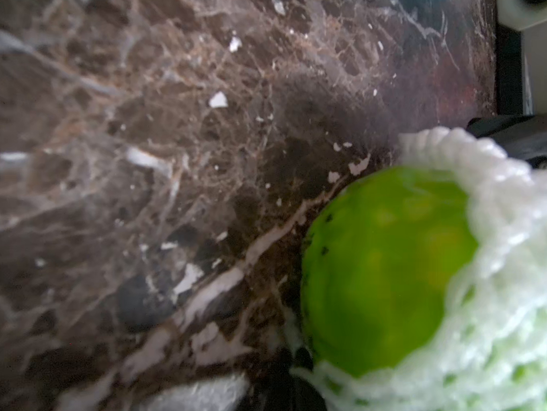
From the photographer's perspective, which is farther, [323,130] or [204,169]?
[323,130]

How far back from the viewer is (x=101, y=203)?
0.218 feet

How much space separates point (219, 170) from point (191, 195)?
12 mm

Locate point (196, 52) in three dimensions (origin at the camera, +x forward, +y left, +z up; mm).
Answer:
(83, 23, 42)

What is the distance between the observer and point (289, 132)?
0.10 m

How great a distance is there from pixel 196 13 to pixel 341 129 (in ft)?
0.24

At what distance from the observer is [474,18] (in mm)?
297

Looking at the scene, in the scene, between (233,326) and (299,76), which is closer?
(233,326)

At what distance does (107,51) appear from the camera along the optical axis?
6.9 centimetres

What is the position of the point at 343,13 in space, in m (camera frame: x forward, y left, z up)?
(0.133, -0.035, 0.088)

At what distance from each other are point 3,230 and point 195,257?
0.04m

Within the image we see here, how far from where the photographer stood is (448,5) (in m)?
0.24

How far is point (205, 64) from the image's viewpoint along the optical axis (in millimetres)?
85

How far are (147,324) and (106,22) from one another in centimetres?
7.0

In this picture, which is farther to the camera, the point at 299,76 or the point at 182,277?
the point at 299,76

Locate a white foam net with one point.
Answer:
(507, 352)

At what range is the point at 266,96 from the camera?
0.324ft

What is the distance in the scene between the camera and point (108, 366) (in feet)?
0.21
